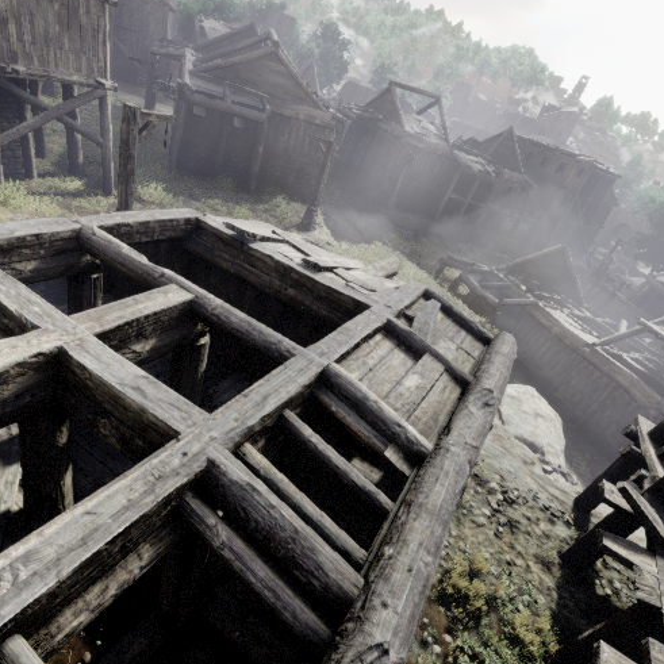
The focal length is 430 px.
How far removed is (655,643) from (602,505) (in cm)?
860

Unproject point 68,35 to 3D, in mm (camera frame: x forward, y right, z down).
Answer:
(15851, -9519, -10649)

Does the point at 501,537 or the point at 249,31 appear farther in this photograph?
the point at 249,31

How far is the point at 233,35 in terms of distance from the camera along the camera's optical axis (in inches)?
1417

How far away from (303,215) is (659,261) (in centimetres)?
4290

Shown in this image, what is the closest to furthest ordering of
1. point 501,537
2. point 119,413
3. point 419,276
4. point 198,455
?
point 198,455 < point 119,413 < point 501,537 < point 419,276

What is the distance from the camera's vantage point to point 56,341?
4494 mm

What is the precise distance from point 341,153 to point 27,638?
41614 millimetres

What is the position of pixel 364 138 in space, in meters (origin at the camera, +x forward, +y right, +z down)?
(41.02, 2.98, -17.88)

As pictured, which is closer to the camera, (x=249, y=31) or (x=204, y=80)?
(x=204, y=80)

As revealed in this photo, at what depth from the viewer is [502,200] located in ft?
143

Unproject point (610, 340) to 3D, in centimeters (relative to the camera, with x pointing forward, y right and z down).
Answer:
(2409, 1528, 49)

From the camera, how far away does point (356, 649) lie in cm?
298

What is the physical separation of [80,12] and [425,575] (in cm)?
2071

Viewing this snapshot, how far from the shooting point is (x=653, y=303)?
38.5 m

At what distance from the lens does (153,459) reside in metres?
3.66

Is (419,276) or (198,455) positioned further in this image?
(419,276)

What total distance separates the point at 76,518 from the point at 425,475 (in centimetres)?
341

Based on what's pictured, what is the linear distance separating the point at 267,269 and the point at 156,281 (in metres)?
2.56

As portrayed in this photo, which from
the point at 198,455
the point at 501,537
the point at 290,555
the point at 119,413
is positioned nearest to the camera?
the point at 290,555

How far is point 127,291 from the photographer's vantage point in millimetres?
10781

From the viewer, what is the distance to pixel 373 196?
3821 centimetres

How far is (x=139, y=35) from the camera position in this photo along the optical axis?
45.2 meters
